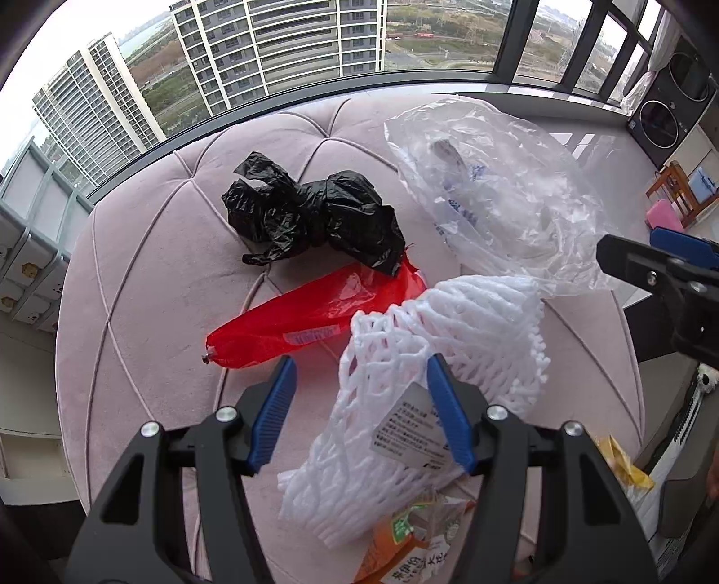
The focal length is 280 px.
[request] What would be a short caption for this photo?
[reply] Packaging waste on a tufted seat by a window
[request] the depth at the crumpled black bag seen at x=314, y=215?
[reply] 16.7cm
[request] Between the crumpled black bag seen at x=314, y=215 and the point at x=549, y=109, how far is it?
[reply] 205.9cm
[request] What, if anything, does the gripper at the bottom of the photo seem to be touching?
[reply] The white foam netting
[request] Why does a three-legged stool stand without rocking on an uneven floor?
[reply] Any three points that aren't in a straight line lie on a single plane, so all three feet can touch the floor at once.
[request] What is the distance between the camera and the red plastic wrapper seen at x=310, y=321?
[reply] 15.8cm
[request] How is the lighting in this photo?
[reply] Daylight from the windows lights the scene well, though the sky looks washed out.
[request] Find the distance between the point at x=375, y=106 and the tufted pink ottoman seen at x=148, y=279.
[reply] 29.7cm
